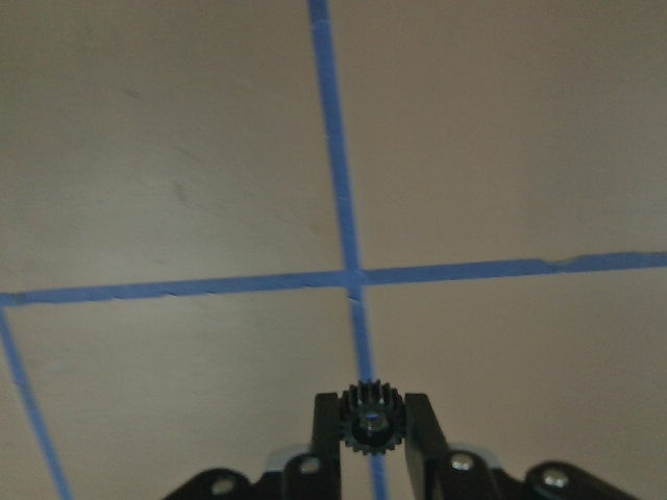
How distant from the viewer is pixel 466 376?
0.298 metres

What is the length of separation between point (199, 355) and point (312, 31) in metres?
0.206

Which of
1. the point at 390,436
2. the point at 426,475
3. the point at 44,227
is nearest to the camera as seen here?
the point at 426,475

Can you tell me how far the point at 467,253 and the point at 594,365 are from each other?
104 mm

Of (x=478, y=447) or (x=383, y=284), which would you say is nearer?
(x=383, y=284)

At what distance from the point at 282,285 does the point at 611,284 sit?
0.187 meters

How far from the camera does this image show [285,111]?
0.259 meters

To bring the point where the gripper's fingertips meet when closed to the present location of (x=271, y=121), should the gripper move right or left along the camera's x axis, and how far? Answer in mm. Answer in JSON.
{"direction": "left", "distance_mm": 46}

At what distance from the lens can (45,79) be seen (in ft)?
0.873

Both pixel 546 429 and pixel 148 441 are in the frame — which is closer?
pixel 546 429

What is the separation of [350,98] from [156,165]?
116 millimetres

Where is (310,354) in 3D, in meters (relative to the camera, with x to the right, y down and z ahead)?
(-0.016, 0.066, 0.305)

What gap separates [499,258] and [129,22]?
236 millimetres

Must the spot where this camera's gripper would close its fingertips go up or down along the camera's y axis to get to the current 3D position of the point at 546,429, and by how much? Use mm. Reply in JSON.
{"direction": "down", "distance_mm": 55}

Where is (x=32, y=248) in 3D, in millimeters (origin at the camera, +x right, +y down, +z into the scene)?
(-188, -1, 300)

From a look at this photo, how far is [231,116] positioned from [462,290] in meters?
0.162

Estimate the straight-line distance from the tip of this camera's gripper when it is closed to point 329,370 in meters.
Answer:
0.149

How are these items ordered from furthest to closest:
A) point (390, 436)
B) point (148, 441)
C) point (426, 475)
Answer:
point (148, 441), point (390, 436), point (426, 475)

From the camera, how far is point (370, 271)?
0.928ft

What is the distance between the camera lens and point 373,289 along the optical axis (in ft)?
0.939

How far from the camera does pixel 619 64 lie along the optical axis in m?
0.236

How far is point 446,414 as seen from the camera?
1.011ft

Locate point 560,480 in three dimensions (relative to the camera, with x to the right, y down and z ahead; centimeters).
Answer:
(4.8, 4.9, 10.2)

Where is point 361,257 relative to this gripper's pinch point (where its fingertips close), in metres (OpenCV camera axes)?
(0.003, -0.053, 0.121)

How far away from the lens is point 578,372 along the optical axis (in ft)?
0.951

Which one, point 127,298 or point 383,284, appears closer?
point 383,284

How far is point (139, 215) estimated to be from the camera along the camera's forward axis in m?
0.286
